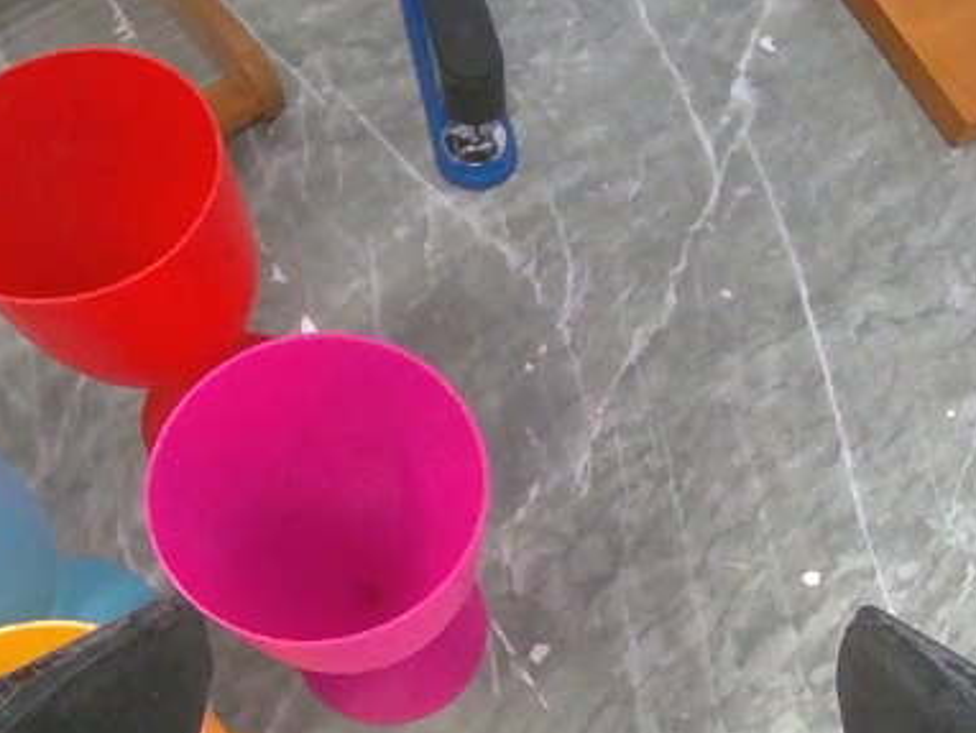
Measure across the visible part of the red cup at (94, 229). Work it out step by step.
True size ≈ 8.4 cm
Opposite edges: (6, 318), (210, 114)
Size in the image = √((210 − 6)² + (318 − 114)²) = 288 px
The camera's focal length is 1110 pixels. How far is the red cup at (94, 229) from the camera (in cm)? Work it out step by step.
Distance from the camera = focal length × true size / size in the image = 1110 × 8.4 / 288 = 32.4 cm
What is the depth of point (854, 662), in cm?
14.2
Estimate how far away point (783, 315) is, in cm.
48.0
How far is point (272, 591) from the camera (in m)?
0.340
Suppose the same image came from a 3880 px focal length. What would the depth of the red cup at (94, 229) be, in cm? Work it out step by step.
Distance from the camera = focal length × true size / size in the image = 3880 × 8.4 / 288 = 113.2 cm
